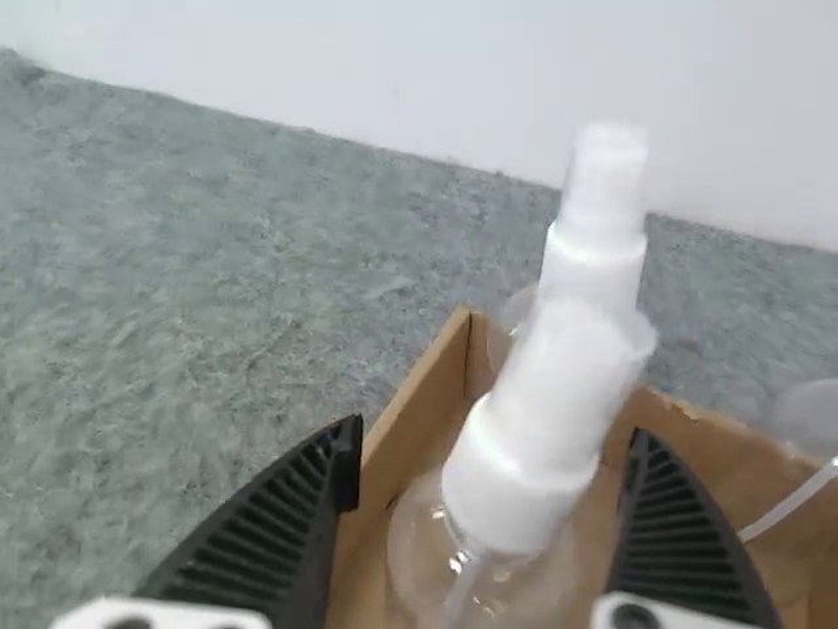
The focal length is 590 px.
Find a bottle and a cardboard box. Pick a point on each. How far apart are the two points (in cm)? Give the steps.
Bottle: pixel (595, 245), depth ≈ 13.0 cm
Cardboard box: pixel (746, 471), depth ≈ 19.9 cm
Gap across the image ≈ 9.7 cm
Depth gap = 19.9 - 13.0 = 6.9 cm
Distance = √(gap across the image² + depth gap²) = √(9.7² + 6.9²) = 11.9 cm
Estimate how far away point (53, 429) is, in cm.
23.0
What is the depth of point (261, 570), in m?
0.08
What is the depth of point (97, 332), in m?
0.26
